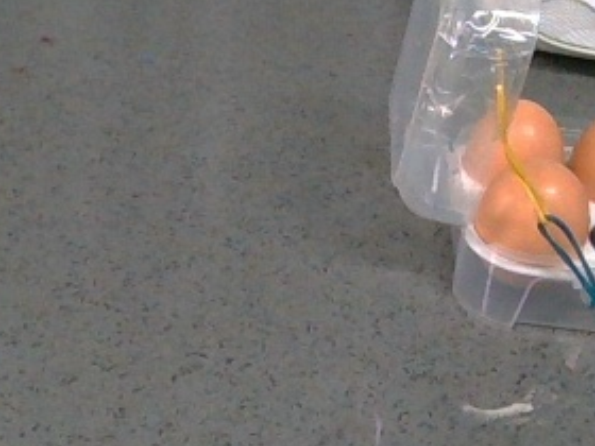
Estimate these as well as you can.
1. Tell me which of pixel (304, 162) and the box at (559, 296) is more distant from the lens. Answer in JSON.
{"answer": "pixel (304, 162)"}
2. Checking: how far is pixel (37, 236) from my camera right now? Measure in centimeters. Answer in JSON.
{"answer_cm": 36}
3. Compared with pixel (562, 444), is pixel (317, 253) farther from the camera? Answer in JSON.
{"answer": true}
